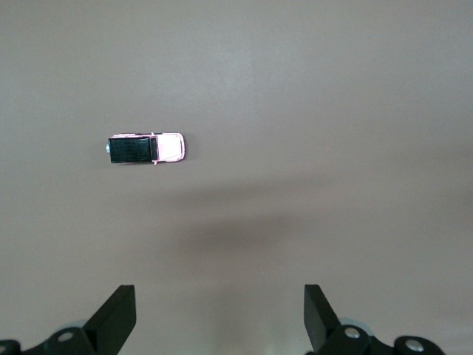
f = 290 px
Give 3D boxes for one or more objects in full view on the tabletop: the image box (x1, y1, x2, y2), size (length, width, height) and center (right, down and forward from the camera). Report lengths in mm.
1. pink toy car: [106, 132, 185, 165], [124, 50, 49], [-156, -54, 509] mm

